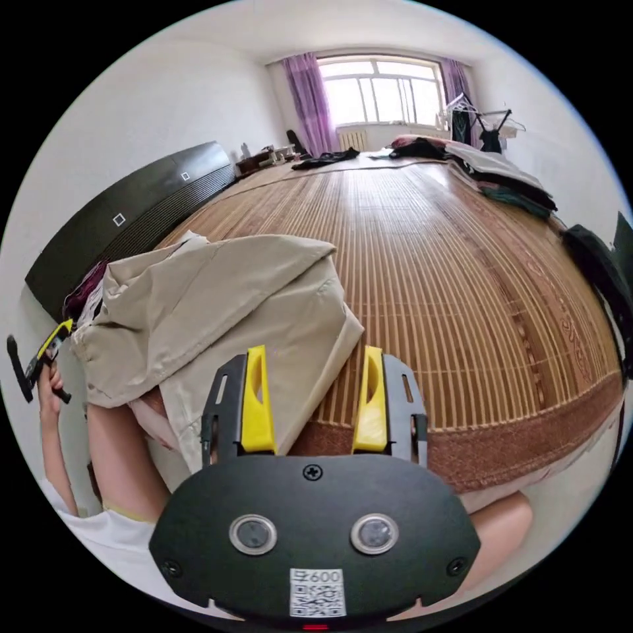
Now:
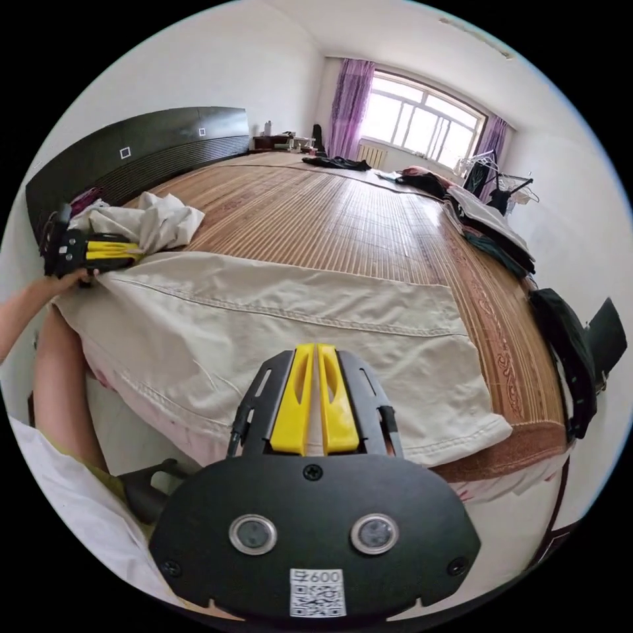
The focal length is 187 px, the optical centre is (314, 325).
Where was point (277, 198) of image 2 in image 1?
[285, 215]
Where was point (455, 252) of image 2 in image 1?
[483, 214]
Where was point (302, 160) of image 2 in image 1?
[292, 168]
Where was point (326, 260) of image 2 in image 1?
[364, 266]
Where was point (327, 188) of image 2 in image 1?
[330, 188]
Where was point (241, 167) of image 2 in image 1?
[236, 195]
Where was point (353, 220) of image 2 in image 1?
[370, 212]
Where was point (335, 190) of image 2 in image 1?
[338, 187]
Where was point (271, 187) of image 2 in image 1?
[275, 205]
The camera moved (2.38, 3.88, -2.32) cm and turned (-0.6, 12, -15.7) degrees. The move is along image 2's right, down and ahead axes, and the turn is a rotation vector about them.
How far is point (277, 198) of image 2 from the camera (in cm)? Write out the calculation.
Same point in image 1: (285, 215)
Lens distortion: too large to triangulate
Estimated depth ≈ 55.6 cm
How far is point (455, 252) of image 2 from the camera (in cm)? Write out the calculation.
Same point in image 1: (483, 214)
Lens distortion: too large to triangulate
Estimated depth ≈ 45.4 cm
